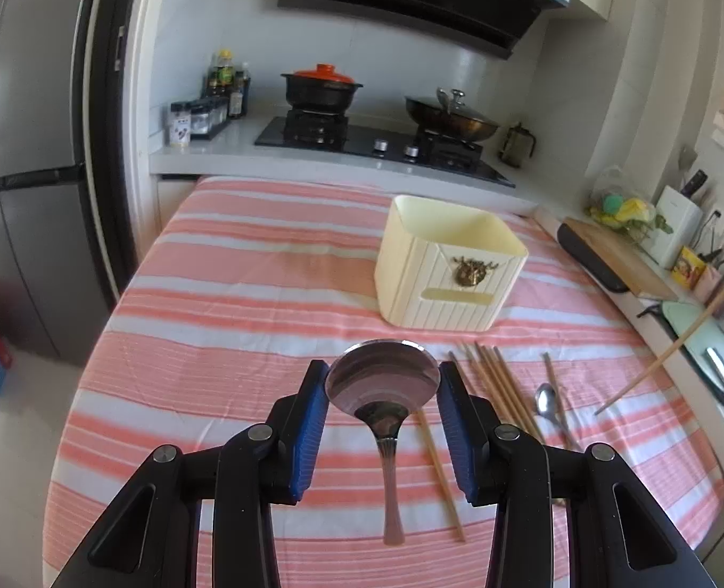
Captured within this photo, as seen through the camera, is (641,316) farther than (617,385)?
Yes

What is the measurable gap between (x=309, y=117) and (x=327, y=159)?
10.39 inches

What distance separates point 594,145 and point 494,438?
116.2cm

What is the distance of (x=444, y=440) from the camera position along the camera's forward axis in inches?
11.53

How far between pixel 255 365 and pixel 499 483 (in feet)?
0.979

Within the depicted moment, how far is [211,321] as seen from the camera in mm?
353

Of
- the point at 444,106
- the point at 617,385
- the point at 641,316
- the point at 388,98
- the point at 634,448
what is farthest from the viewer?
the point at 388,98

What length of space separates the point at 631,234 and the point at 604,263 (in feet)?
1.392

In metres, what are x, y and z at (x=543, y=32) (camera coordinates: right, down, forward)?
(0.768, -1.139, 0.918)

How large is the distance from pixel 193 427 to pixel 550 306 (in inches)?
21.70

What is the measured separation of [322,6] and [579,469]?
127.1 centimetres

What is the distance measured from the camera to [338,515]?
0.221 metres

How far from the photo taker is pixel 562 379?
38.0 cm

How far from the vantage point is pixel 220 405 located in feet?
0.910

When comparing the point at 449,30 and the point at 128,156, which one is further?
the point at 449,30

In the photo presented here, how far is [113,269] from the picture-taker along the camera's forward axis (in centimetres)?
70.6

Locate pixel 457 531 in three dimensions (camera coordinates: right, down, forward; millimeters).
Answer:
(78, 203, 218)

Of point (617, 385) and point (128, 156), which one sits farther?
point (128, 156)

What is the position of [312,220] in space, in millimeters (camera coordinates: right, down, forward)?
(-91, -132, 581)

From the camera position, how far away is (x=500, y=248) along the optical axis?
41.9 cm

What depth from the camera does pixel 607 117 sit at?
72.9 cm

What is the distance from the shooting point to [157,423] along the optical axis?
0.243 metres

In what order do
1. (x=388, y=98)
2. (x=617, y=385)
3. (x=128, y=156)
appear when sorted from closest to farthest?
1. (x=617, y=385)
2. (x=128, y=156)
3. (x=388, y=98)
